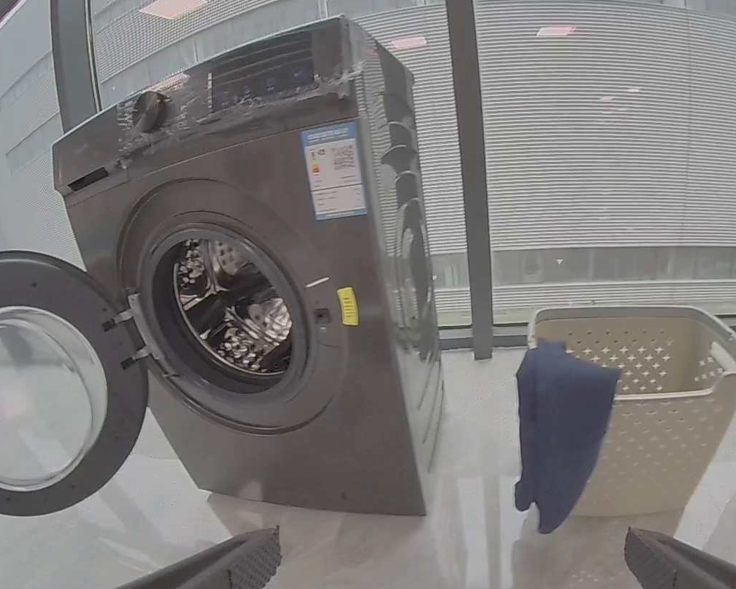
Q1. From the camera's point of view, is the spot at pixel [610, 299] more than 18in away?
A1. Yep

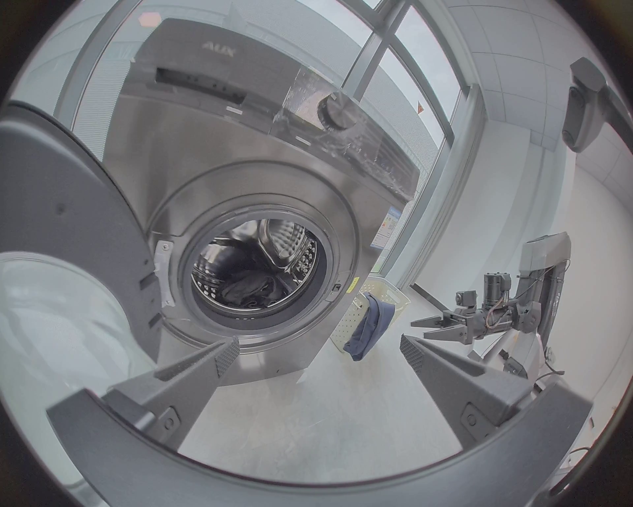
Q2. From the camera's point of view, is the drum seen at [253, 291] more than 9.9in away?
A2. Yep

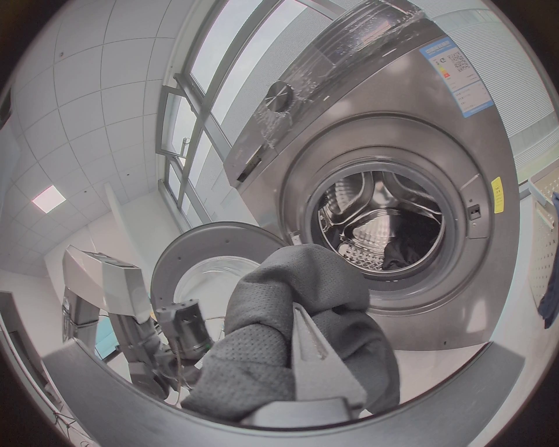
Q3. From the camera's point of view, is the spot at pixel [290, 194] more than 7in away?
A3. Yep

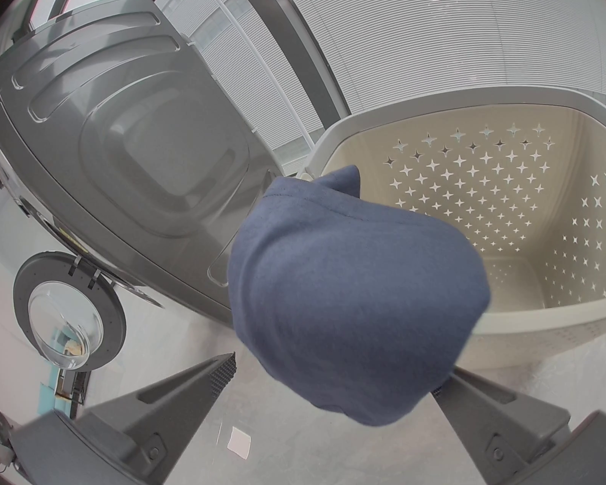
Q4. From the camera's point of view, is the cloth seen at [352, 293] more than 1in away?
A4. Yep

